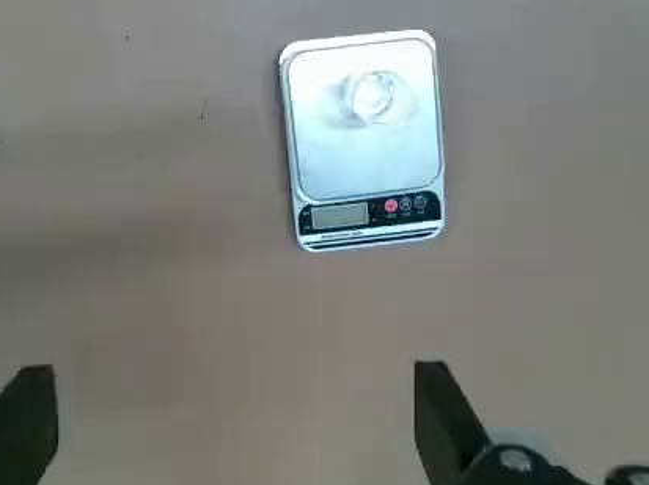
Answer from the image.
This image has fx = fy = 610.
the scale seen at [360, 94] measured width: 0.144 m
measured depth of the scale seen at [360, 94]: 0.554 m
